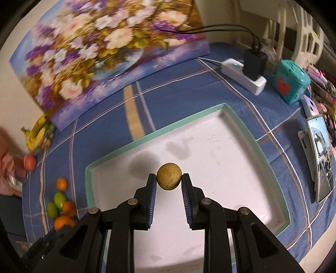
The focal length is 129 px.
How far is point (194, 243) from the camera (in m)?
0.145
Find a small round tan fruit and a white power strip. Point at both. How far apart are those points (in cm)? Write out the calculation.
Small round tan fruit: pixel (169, 176), depth ≈ 11.6 cm
White power strip: pixel (241, 73), depth ≈ 22.5 cm
Difference in the image plane ≈ 25.4 cm
Depth difference = 22.5 - 11.6 = 10.9 cm
Distance = √(difference in the image plane² + depth difference²) = √(25.4² + 10.9²) = 27.6 cm
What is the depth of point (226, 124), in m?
0.213
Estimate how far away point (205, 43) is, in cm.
29.1
